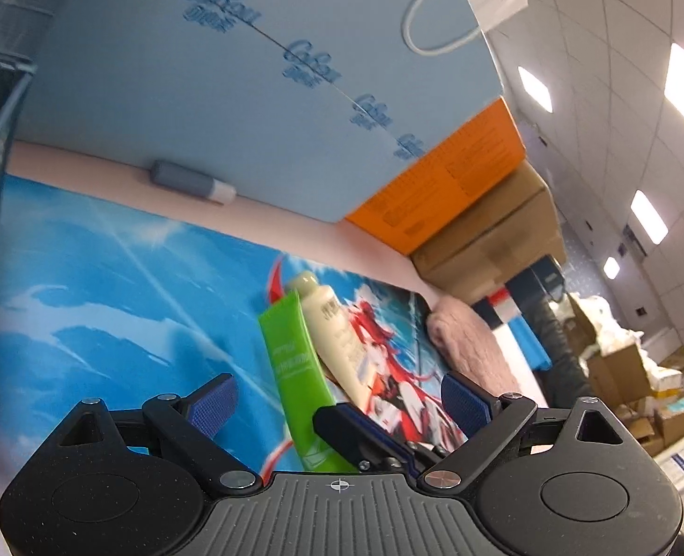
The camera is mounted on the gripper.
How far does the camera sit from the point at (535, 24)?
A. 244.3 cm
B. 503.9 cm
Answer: A. 244.3 cm
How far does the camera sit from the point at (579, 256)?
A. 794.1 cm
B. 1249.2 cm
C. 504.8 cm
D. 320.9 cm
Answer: C. 504.8 cm
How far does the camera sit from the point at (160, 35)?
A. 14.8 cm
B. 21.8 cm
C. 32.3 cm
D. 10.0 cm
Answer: A. 14.8 cm
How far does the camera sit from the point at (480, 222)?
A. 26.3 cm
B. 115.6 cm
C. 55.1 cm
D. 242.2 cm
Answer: C. 55.1 cm
